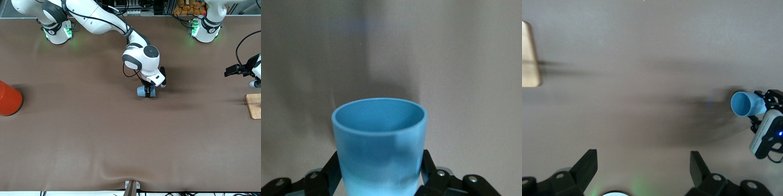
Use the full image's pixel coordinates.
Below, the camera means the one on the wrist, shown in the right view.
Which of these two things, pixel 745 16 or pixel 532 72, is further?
pixel 745 16

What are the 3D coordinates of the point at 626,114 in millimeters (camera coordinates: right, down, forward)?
(-85, 45, 488)

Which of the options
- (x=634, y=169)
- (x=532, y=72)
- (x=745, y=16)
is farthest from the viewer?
(x=634, y=169)

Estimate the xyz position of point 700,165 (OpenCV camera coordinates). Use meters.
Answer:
(0.036, 0.051, 0.121)

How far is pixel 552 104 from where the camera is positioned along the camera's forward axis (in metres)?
0.447

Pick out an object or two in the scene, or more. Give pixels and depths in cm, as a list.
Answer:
- cup [746, 104]: 48.3 cm

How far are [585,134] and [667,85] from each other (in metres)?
0.296

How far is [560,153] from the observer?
50.4 cm

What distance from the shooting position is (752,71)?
0.497m

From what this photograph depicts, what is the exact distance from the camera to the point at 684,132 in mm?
540

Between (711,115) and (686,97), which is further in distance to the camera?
(711,115)

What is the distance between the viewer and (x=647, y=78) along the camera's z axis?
0.458 metres

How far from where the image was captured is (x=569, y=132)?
0.484 meters

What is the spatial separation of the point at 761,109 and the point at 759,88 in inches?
4.30

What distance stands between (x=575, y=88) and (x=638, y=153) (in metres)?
0.293

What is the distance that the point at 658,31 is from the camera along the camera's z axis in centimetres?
41.9

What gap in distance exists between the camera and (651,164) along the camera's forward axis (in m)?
0.569

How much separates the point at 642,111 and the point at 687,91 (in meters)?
0.152
